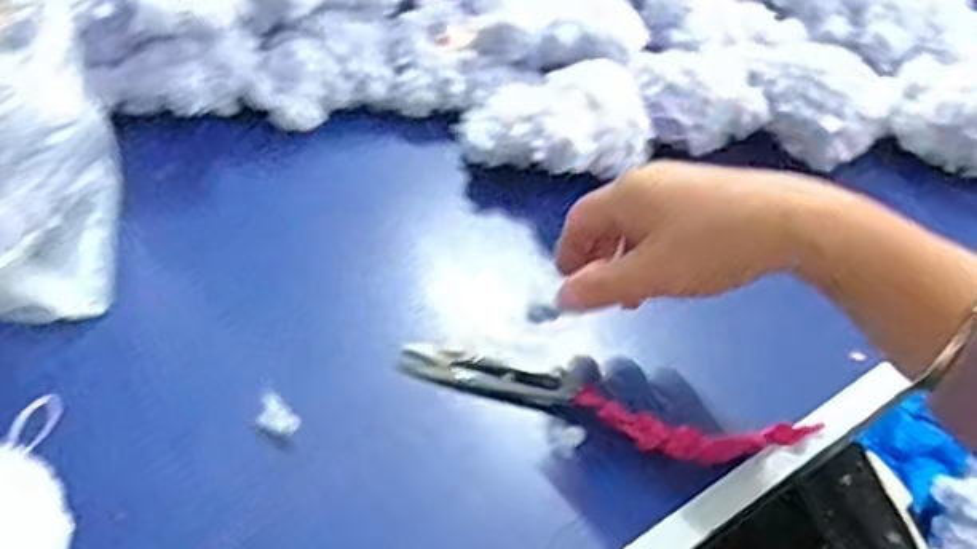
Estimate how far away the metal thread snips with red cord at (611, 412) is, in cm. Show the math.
Edges: (408, 344), (777, 445)
Real span ≈ 21.0 cm
Span in the image = √((777 − 408)² + (445 − 344)²) = 383 px
Focal length ≈ 940 px
Depth = focal length × real span / span in the image = 940 × 21.0 / 383 = 51.5 cm
